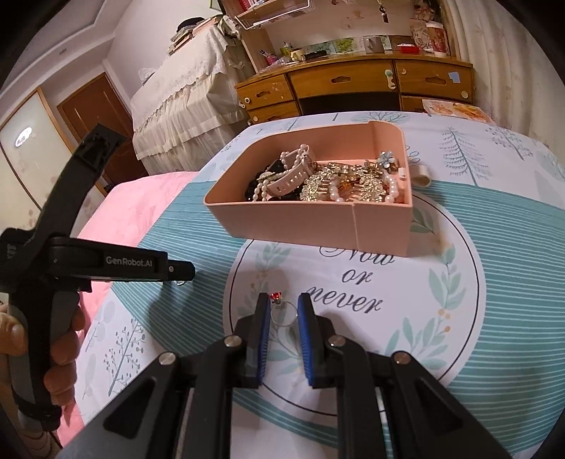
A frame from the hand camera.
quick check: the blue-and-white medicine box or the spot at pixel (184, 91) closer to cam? I can't find the blue-and-white medicine box in this picture.
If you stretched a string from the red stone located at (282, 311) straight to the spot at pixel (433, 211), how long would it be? 14.9 cm
